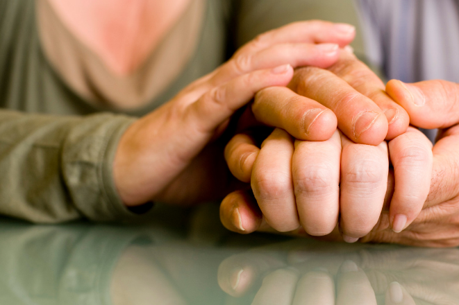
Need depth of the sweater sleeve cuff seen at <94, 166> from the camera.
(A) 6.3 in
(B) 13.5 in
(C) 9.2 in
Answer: C
